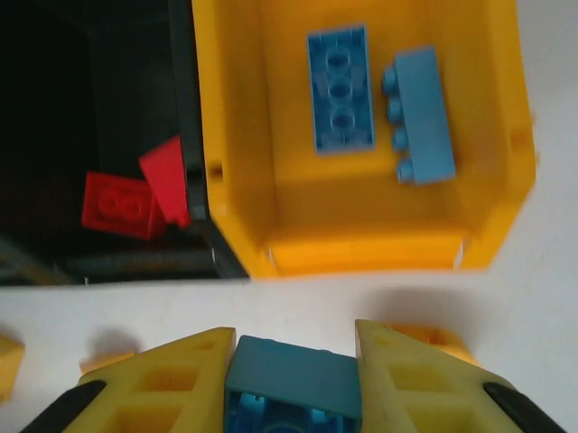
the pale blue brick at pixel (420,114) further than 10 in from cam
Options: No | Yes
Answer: No
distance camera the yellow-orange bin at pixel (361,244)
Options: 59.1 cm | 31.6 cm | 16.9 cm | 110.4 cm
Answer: 16.9 cm
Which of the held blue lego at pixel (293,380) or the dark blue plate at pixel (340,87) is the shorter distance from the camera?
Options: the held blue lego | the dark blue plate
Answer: the held blue lego
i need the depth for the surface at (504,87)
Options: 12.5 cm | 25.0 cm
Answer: 12.5 cm
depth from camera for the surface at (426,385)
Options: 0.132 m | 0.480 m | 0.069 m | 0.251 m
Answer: 0.069 m
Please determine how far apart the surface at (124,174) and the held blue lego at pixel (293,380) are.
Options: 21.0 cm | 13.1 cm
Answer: 21.0 cm
